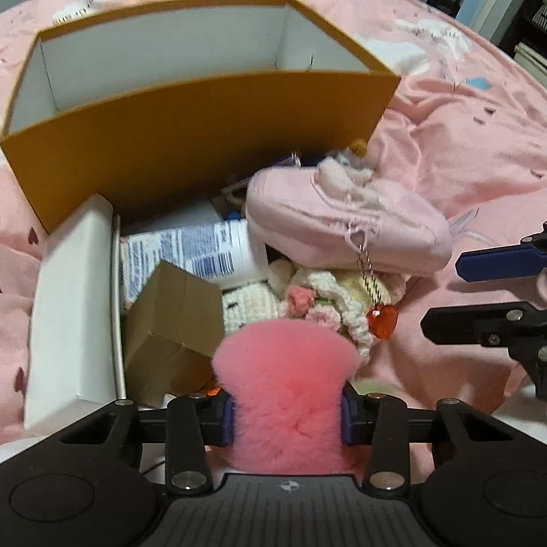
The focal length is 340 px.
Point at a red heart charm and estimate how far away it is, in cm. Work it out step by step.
Position in the image: (383, 316)
Edge pixels: (382, 304), (382, 339)
Size in pixels = 339 - 304 = 35 px
True size ~ 1.9 cm
Depth = focal length * true size / size in pixels = 340 * 1.9 / 35 = 18.5 cm
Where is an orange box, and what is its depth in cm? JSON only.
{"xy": [145, 106], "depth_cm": 16.4}
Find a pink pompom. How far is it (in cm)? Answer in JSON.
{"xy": [286, 371], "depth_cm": 12.2}
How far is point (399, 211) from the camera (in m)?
0.189
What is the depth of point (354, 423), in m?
0.102
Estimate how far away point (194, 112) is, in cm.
18.5
